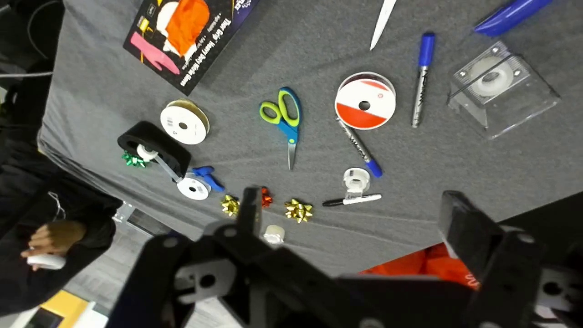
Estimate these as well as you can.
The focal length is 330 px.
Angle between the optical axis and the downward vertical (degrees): 46 deg
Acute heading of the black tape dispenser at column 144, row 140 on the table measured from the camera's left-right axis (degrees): 38 deg
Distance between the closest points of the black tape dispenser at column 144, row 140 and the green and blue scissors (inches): 9.4 inches
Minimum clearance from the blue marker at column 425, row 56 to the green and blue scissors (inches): 8.1 inches
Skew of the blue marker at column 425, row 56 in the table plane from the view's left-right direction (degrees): 81 deg
